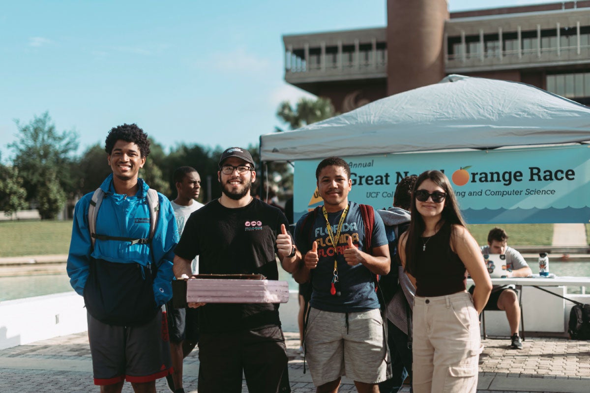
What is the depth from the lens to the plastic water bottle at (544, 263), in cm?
721.5
